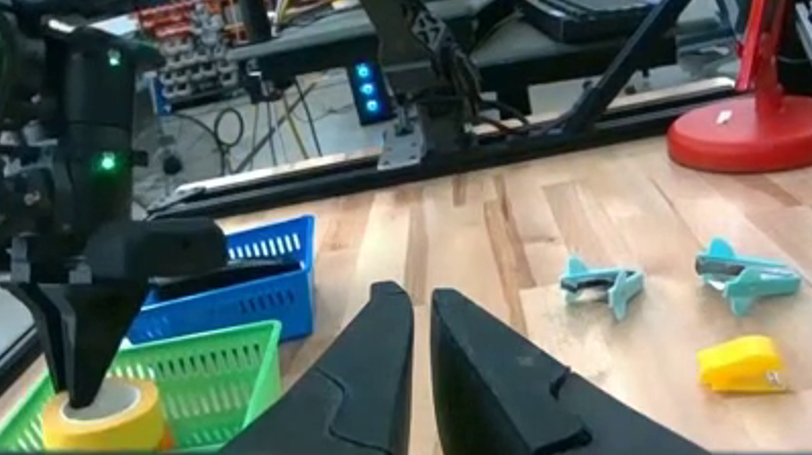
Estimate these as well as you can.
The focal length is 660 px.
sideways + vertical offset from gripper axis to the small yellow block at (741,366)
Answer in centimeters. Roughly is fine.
The alignment correction needed for the small yellow block at (741,366) in the gripper's own frame is 18 centimeters to the right and 14 centimeters down.

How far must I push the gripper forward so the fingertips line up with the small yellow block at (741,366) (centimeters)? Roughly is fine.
Approx. 19 centimeters.

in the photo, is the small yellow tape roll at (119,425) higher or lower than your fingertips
In the photo, the small yellow tape roll at (119,425) appears lower than the fingertips.

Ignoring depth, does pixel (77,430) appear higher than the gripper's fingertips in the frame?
No.

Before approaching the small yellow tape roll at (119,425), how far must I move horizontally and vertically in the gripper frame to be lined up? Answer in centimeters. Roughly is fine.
In the gripper's own frame, pointing the fingers straight at the small yellow tape roll at (119,425) calls for a shift of 14 centimeters to the left and 18 centimeters down.

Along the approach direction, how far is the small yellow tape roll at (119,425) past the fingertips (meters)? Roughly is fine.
About 0.19 meters, forward only.

